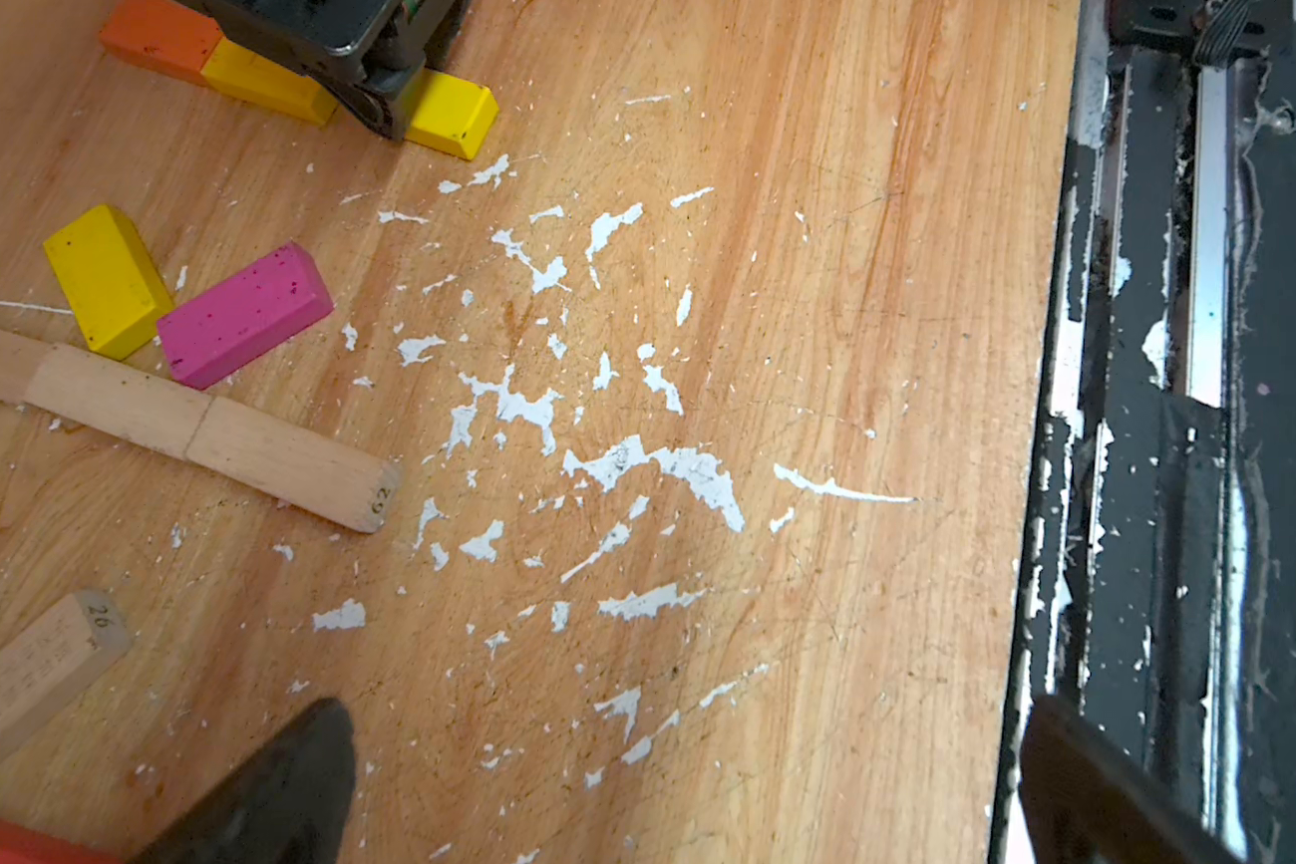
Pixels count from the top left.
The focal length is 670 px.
### Would you be wrong to say the loose yellow block at [107, 278] is in neither the centre nor the right of the picture?
Options: no | yes
no

### When adding a border on one side to centre the magenta block at [245, 311], which side is left without a border, right or left?
Options: right | left
right

### To set a cup down right next to the magenta block at [245, 311], which side of the image should it go on, right or left?
Options: right | left
left

